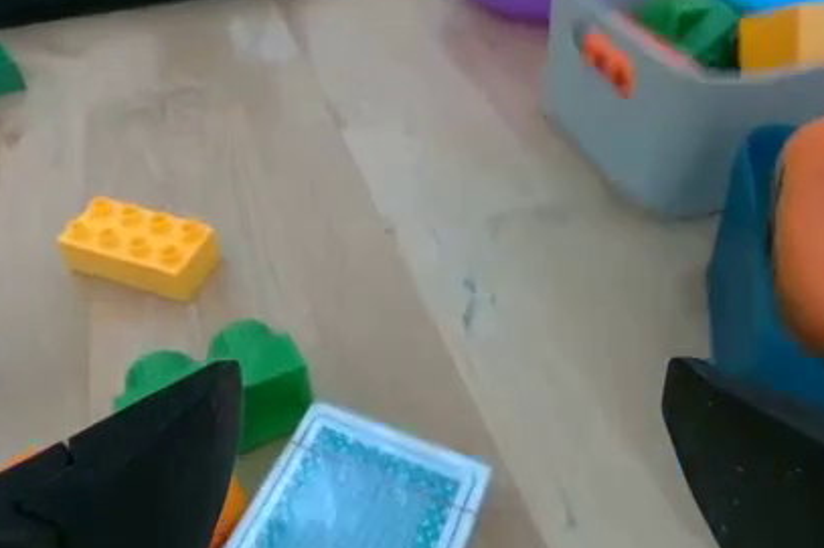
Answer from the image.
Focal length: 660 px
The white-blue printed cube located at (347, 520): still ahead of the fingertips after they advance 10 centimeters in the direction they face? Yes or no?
no
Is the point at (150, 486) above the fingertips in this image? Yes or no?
no
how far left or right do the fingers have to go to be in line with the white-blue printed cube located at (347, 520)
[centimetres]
left: 2.3
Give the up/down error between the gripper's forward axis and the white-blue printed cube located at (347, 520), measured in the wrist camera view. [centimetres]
down: 8.8
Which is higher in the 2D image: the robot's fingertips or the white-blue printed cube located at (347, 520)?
the robot's fingertips
